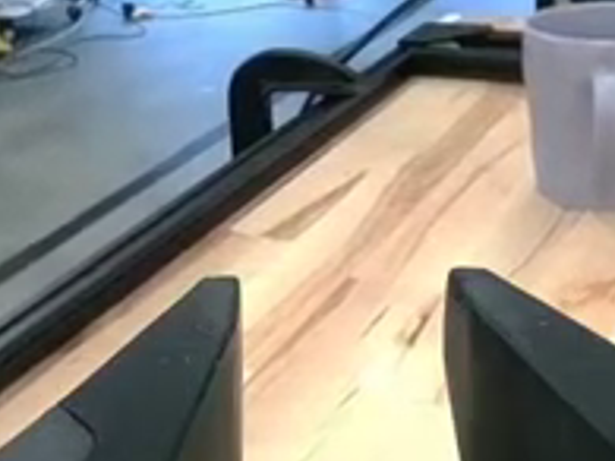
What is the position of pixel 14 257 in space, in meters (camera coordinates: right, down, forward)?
(-0.723, 0.064, 2.486)

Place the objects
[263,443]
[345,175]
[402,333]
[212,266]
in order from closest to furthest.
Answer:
1. [263,443]
2. [402,333]
3. [212,266]
4. [345,175]

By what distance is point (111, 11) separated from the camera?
4.713 meters

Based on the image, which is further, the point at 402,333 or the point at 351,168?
the point at 351,168

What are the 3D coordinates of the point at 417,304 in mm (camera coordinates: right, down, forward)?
(52, 34, 499)

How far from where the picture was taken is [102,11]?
474.5 centimetres

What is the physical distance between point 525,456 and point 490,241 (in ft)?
1.567

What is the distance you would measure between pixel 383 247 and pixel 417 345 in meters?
0.100

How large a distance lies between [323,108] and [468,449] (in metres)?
0.653

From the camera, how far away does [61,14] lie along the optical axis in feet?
15.770

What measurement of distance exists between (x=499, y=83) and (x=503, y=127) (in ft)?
0.335

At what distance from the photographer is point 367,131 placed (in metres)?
0.725

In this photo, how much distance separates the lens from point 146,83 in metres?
3.733

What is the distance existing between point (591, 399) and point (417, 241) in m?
0.487

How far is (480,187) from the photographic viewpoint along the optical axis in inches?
24.35

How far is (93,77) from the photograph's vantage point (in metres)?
3.834

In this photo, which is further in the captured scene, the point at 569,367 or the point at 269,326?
the point at 269,326

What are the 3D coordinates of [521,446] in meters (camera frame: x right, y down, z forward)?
(0.017, 0.017, 0.086)

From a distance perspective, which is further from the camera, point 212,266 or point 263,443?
point 212,266

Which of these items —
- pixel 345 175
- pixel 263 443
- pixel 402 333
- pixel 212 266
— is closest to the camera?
pixel 263 443

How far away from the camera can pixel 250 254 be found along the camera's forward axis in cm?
56.1

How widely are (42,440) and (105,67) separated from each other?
4.011m

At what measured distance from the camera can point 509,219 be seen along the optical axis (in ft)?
1.901
